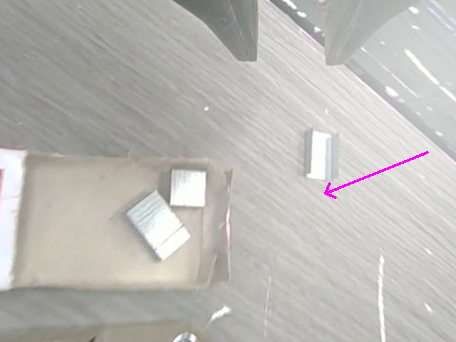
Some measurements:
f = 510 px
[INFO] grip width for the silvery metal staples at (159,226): 0.5 in.
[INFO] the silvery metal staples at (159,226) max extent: 0.8 in.
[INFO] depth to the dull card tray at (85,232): 6.1 in.
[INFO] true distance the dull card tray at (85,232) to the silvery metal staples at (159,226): 0.9 in.
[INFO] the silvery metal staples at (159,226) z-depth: 6.4 in.
